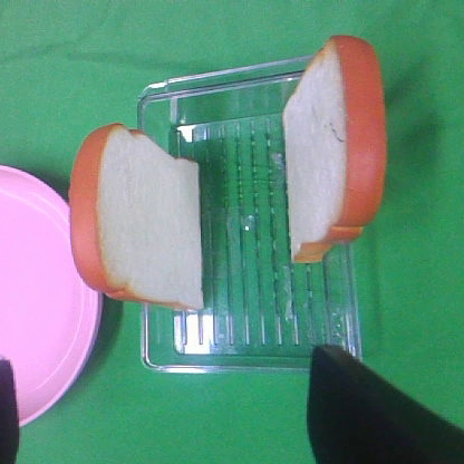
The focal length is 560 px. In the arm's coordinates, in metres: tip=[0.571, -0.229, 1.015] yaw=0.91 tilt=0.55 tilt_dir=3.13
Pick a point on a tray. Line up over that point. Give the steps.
Tray: pixel (272, 307)
Spot straight below the gripper: (284, 319)
Error right in the picture ≈ -0.008 m
Error up in the picture ≈ 0.008 m
Picture right, in the arm's axes = (cos(yaw), sin(yaw)) = (cos(0.91), sin(0.91)) = (0.614, 0.790)
Picture up, in the arm's axes = (-sin(yaw), cos(yaw)) = (-0.790, 0.614)
Move = error right * picture right + error up * picture up = -0.008 * (0.614, 0.790) + 0.008 * (-0.790, 0.614) = (-0.011, -0.001) m
Target = tip + move = (0.571, -0.229) + (-0.011, -0.001) = (0.560, -0.230) m
Length of the move = sqrt((-0.011)^2 + (-0.001)^2) = 0.011 m
Lined up before moving (within 0.02 m)? 0.011 < 0.02, so yes
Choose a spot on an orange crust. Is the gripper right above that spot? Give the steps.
Orange crust: pixel (361, 78)
Spot straight below the gripper: (284, 319)
Error right in the picture ≈ 0.048 m
Error up in the picture ≈ 0.122 m
Picture right, in the arm's axes = (cos(yaw), sin(yaw)) = (cos(0.91), sin(0.91)) = (0.614, 0.790)
Picture up, in the arm's axes = (-sin(yaw), cos(yaw)) = (-0.790, 0.614)
Move = error right * picture right + error up * picture up = 0.048 * (0.614, 0.790) + 0.122 * (-0.790, 0.614) = (-0.067, 0.113) m
Target = tip + move = (0.571, -0.229) + (-0.067, 0.113) = (0.504, -0.116) m
Length of the move = sqrt((-0.067)^2 + 0.113^2) = 0.131 m
Lined up (within 0.02 m)? 0.131 >= 0.02, so no
